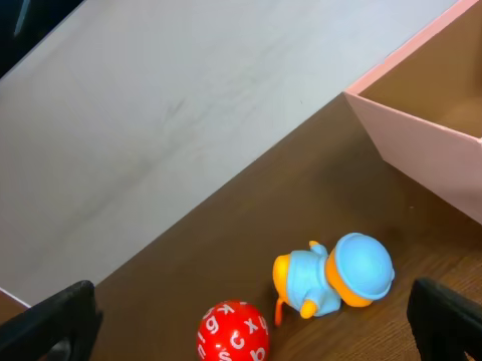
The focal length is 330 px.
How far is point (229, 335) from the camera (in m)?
0.26
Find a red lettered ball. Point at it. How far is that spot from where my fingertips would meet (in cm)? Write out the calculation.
Where the fingertips would meet: at (253, 296), depth ≈ 9.5 cm
Red lettered ball: at (233, 334), depth ≈ 26.3 cm
Forward = object depth − fingertip depth = 26.3 − 9.5 = 16.8 cm
Right of the fingertips ≈ -1.8 cm
Down from the fingertips ≈ 9.0 cm
Total distance = √(forward² + right² + down²) = √(16.8² + (-1.8)² + 9.0²) = 19.1 cm
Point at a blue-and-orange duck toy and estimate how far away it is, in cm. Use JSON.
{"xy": [336, 276], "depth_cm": 26.1}
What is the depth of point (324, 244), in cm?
35.3
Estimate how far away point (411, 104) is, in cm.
36.1
